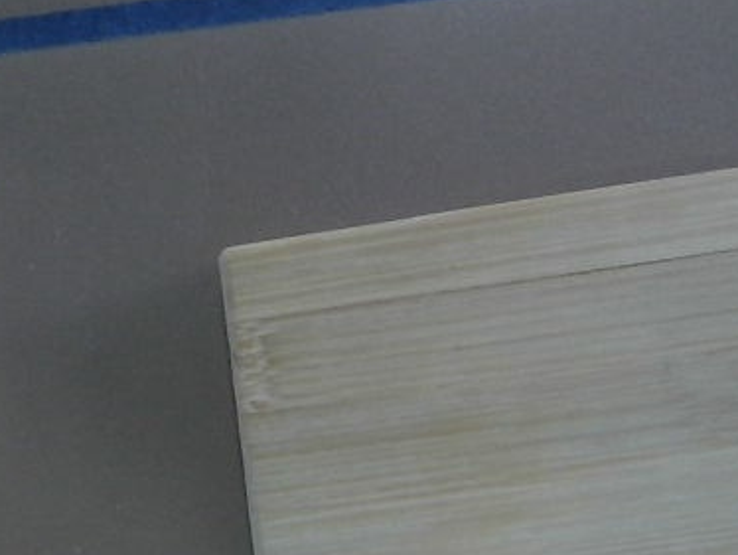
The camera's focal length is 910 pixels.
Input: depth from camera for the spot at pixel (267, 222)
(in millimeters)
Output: 249 millimeters
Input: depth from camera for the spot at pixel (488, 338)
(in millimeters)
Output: 224 millimeters
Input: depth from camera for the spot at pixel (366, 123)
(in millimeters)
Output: 248 millimeters
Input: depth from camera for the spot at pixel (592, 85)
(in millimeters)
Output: 243 millimeters
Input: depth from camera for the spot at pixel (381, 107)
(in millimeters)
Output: 248 millimeters
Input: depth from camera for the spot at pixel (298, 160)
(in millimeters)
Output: 249 millimeters
